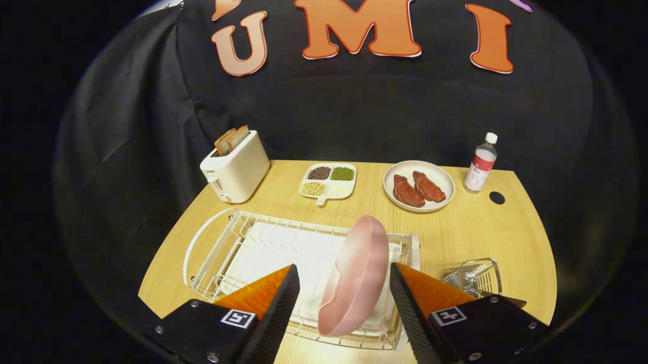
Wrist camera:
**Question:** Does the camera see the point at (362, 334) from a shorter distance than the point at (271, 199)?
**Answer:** yes

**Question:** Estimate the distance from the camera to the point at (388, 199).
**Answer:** It's about 477 millimeters away.

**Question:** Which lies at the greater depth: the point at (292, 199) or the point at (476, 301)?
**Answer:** Looks like the point at (292, 199).

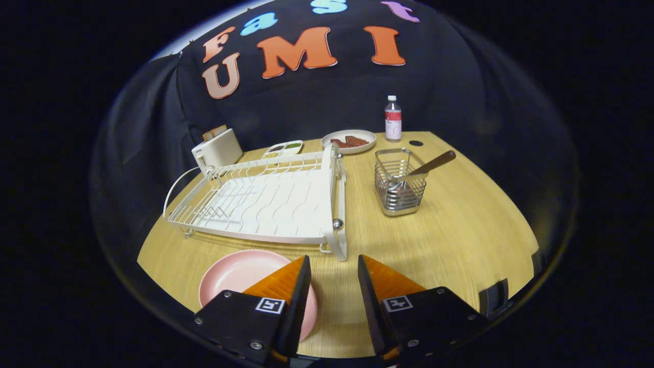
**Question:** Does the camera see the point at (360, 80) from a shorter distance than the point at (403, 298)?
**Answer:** no

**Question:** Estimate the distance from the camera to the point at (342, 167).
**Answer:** It's about 375 millimeters away.

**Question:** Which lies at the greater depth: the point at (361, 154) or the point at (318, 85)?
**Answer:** Looks like the point at (318, 85).

